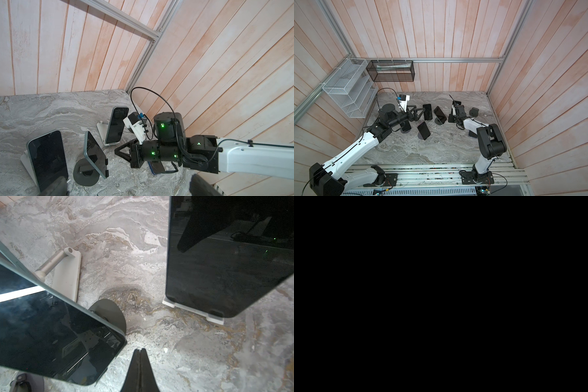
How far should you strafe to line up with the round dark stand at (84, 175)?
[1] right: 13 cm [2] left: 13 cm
2
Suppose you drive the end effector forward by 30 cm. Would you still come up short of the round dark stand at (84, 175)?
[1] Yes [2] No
2
